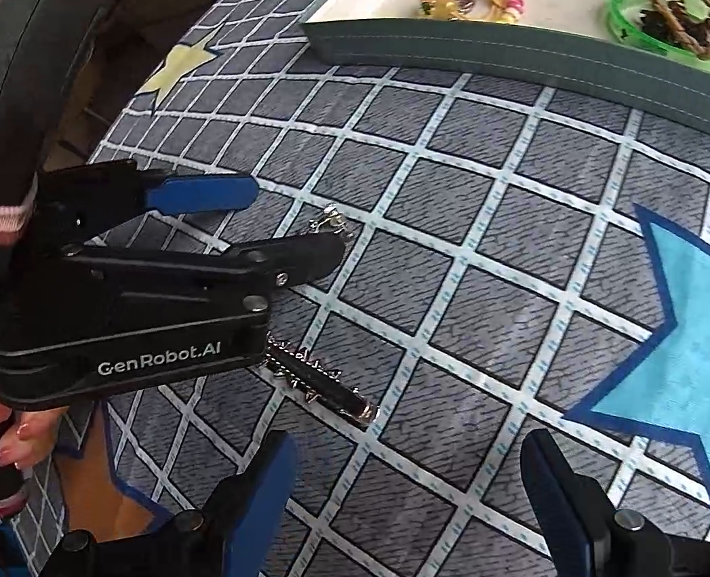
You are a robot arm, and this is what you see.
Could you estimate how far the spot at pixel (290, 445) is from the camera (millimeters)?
109 mm
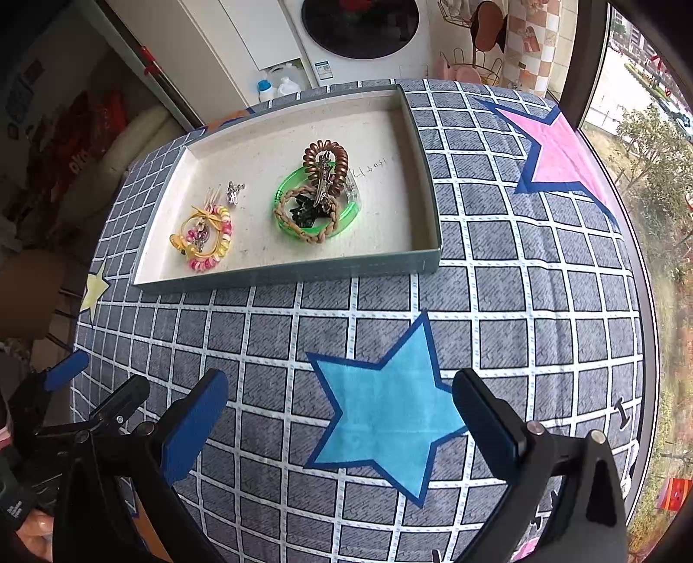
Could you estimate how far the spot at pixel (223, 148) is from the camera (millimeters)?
297 mm
